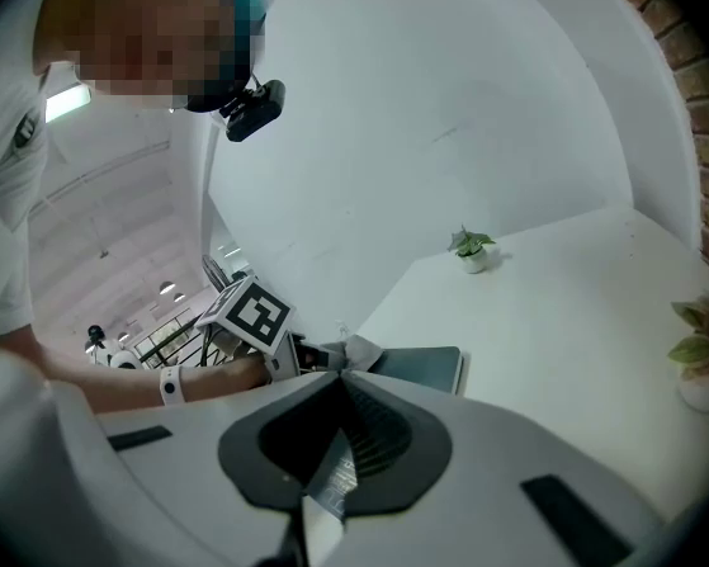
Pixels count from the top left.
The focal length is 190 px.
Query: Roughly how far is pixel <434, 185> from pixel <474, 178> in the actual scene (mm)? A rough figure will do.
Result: ~125 mm.
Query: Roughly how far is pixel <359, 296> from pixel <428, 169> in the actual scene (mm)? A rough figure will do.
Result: ~709 mm.
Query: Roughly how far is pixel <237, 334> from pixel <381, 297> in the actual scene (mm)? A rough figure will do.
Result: ~848 mm.
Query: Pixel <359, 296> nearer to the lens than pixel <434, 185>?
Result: No.
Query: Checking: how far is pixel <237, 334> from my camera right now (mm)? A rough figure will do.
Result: ~149 mm.
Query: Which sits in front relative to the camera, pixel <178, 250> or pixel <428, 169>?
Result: Pixel <428, 169>.
